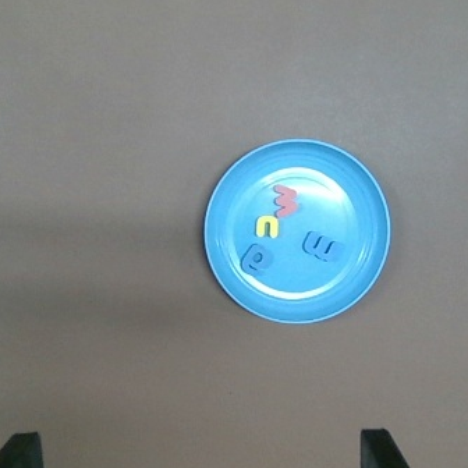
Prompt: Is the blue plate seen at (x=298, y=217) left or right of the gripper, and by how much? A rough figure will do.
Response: 8 centimetres to the right

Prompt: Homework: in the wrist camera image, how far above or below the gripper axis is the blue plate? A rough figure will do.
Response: 4 centimetres up

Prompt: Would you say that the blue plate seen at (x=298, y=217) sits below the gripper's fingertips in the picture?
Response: no

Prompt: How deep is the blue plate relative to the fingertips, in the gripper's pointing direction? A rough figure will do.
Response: 43 centimetres

